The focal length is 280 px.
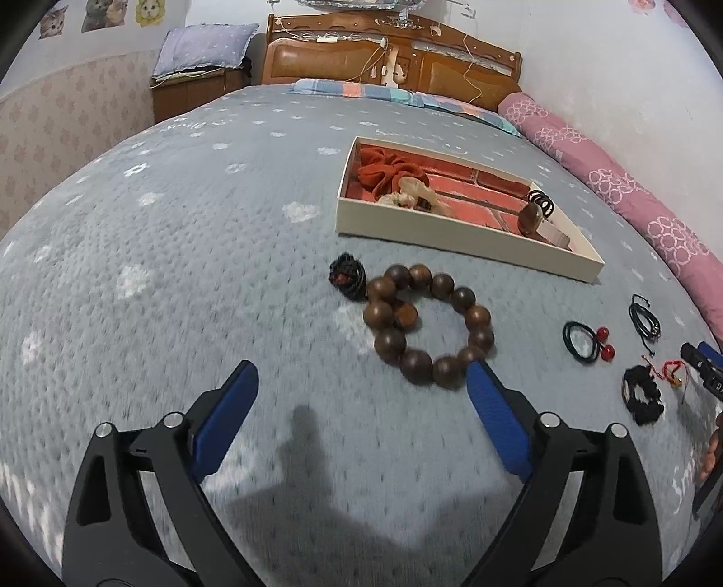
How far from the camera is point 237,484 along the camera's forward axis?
0.10 meters

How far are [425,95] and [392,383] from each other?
5.288 ft

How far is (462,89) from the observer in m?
1.41

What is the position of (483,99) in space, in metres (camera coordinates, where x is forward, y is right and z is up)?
(1.420, 0.811, 1.259)

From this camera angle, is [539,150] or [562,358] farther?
[539,150]

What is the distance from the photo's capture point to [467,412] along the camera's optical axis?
14.7 centimetres

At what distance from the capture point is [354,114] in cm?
76.4

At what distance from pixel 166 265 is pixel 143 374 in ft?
0.33

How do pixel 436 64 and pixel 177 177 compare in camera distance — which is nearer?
pixel 177 177

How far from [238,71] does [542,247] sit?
1.92m

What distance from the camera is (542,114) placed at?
1145 millimetres

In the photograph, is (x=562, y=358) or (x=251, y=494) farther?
(x=562, y=358)

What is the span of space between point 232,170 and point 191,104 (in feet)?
5.23

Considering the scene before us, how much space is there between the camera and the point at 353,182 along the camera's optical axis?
33.5cm

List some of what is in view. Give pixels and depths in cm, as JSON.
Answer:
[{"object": "tray", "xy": [452, 230], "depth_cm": 24.2}, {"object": "bed", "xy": [158, 271], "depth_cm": 18.5}]

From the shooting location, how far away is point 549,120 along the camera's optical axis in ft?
3.59

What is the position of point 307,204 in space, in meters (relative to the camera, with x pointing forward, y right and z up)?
(0.289, -0.058, 0.090)

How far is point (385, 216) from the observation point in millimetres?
237
